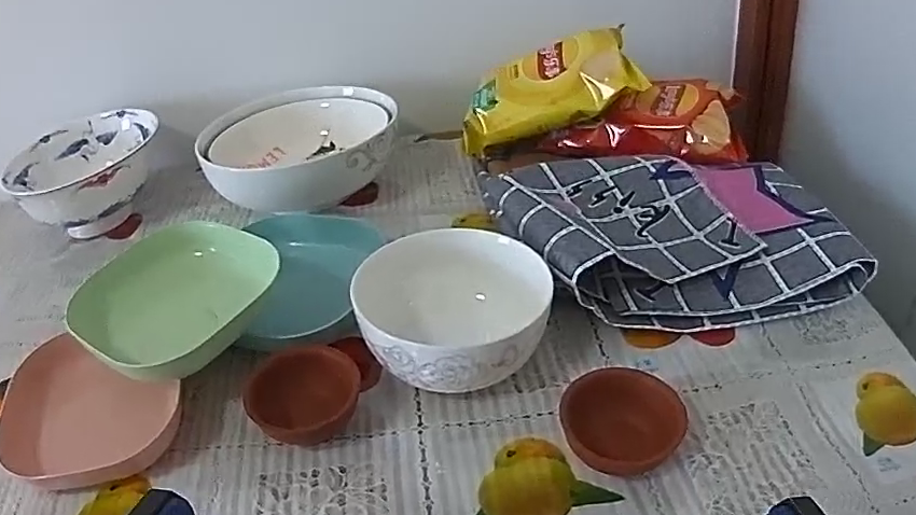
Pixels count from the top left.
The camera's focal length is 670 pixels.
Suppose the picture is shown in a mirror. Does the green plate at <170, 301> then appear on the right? yes
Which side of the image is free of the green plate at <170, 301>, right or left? right
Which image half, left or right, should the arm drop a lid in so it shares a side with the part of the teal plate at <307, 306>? left
